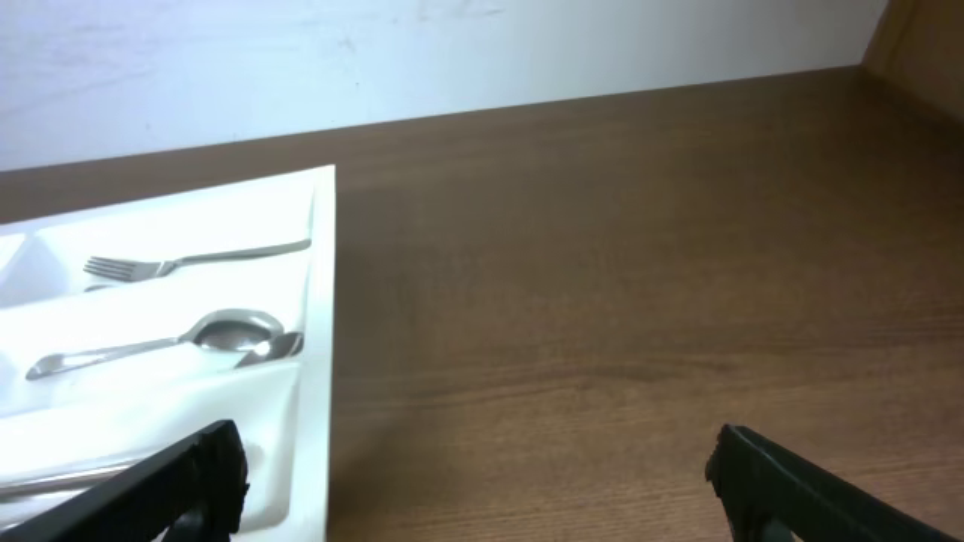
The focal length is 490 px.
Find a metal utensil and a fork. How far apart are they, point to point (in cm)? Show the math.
Metal utensil: at (229, 330), depth: about 36.1 cm
Fork: at (122, 270), depth: about 44.2 cm
Gap in the image plane: about 14.6 cm
Depth gap = 44.2 - 36.1 = 8.1 cm
Distance = sqrt(gap in the image plane^2 + depth gap^2) = sqrt(14.6^2 + 8.1^2) = 16.7 cm
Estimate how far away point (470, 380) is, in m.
0.33
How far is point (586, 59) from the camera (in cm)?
59.6
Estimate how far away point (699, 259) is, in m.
0.40
